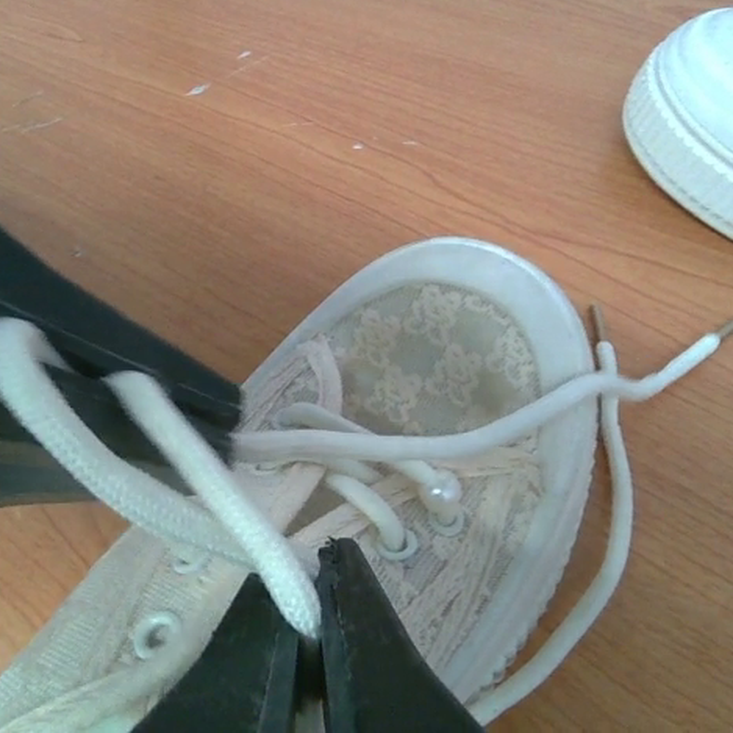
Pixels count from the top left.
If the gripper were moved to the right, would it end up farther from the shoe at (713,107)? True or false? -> false
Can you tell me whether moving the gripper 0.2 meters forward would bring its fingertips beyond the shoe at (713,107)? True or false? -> true
